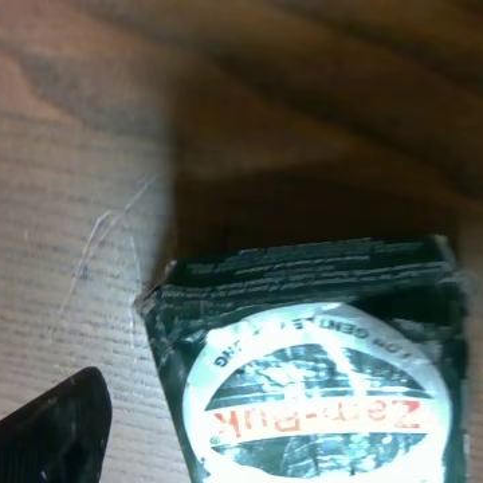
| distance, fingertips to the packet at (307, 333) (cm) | 2 |
